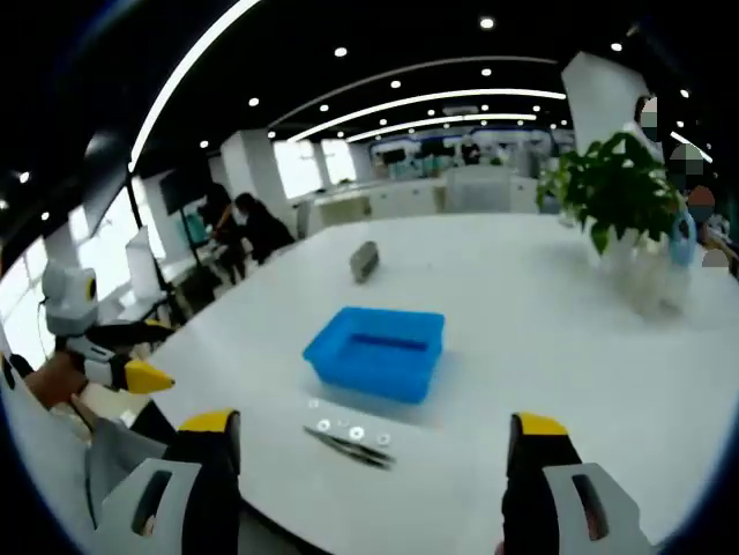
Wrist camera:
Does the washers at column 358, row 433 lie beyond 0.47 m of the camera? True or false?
false

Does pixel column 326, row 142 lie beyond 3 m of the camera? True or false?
true

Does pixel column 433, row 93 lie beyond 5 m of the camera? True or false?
false

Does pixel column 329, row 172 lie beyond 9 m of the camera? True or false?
false

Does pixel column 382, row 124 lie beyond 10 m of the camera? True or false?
false

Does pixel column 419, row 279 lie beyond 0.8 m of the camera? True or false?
false

